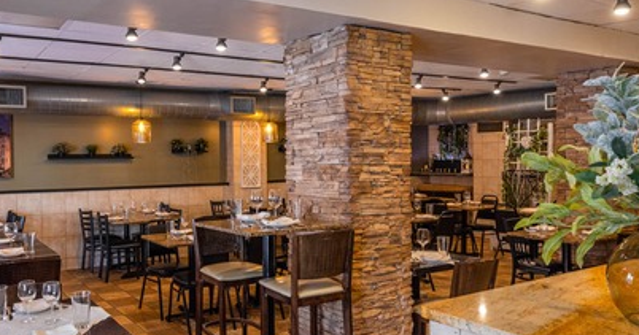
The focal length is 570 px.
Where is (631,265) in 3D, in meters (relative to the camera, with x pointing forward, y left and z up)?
(1.81, -0.91, -0.29)

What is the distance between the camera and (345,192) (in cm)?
398

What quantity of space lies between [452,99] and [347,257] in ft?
25.4

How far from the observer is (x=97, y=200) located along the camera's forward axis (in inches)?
333

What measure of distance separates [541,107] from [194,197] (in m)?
5.78

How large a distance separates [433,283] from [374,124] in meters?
3.88

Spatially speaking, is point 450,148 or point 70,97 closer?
point 70,97

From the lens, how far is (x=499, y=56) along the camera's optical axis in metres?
5.42

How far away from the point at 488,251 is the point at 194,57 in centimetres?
639

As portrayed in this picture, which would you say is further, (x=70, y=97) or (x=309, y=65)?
(x=70, y=97)

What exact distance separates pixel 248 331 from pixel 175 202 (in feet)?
15.0

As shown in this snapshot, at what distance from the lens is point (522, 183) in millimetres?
11897

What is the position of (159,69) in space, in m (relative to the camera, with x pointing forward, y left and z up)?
(7.01, 2.05, 1.25)

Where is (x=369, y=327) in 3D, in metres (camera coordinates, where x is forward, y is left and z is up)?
(4.01, -0.33, -1.12)

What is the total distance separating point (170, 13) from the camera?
11.6 ft

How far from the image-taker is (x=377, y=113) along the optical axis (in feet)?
13.5

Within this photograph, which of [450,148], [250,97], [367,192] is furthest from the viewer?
[450,148]

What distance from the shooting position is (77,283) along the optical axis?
722 cm

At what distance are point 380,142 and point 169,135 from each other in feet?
20.3

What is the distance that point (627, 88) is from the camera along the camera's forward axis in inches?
68.2

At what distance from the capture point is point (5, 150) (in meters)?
7.75

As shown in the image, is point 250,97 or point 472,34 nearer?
point 472,34

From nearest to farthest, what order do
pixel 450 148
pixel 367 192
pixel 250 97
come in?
pixel 367 192
pixel 250 97
pixel 450 148
